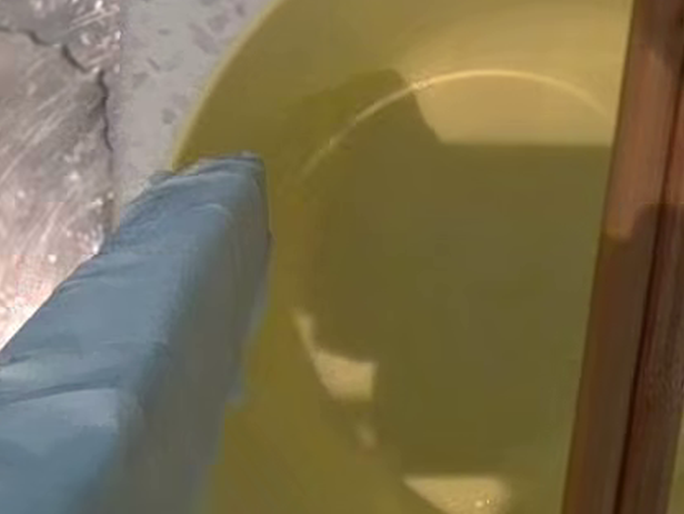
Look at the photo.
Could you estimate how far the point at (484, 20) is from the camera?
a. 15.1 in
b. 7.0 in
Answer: b
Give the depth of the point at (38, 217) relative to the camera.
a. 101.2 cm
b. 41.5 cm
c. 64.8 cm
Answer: b
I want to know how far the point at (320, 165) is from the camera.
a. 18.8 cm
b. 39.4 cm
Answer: a
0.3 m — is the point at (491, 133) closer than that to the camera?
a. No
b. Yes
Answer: b
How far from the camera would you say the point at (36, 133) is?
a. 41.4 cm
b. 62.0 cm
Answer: a
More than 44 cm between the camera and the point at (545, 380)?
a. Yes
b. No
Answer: b
